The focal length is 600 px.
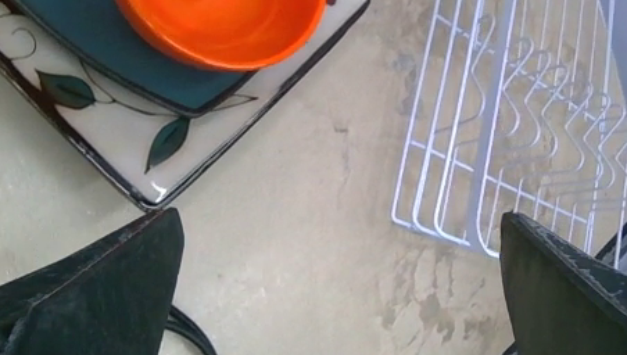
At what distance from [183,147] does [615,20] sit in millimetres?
634

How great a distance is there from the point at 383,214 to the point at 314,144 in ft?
0.28

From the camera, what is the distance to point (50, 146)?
335mm

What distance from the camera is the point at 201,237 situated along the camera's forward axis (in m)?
0.39

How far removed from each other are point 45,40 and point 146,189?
0.285 feet

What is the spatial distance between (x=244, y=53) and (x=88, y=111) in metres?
0.08

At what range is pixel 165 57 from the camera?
1.018 feet

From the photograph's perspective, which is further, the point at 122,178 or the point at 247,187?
the point at 247,187

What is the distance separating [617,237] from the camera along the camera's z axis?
671mm

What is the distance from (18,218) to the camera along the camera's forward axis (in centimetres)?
32.6

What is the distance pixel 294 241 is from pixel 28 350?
13.31 inches

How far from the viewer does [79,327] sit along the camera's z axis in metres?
0.10

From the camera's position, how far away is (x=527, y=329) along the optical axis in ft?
0.40

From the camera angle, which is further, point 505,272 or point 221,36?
point 221,36

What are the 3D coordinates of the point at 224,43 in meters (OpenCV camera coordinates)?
(-0.044, -0.067, 0.300)

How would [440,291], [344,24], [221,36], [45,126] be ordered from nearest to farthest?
[221,36]
[45,126]
[344,24]
[440,291]

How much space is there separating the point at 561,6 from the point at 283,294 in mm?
449

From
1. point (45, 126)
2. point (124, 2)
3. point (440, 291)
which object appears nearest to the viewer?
point (124, 2)

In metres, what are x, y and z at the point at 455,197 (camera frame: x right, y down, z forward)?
(0.122, 0.017, 0.508)

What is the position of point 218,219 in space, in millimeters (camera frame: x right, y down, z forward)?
(-59, 26, 391)

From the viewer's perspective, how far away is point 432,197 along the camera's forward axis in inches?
19.69

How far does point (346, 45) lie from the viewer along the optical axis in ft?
1.48

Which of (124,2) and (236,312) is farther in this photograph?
(236,312)
